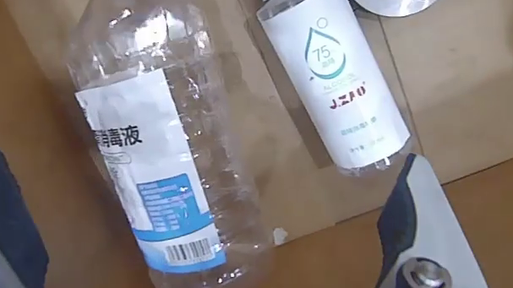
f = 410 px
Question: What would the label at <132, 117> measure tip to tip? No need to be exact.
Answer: The real-world length of the label at <132, 117> comes to approximately 4 inches.

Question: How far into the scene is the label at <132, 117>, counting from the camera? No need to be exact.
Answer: From where the picture was taken, the label at <132, 117> is about 7 inches away.

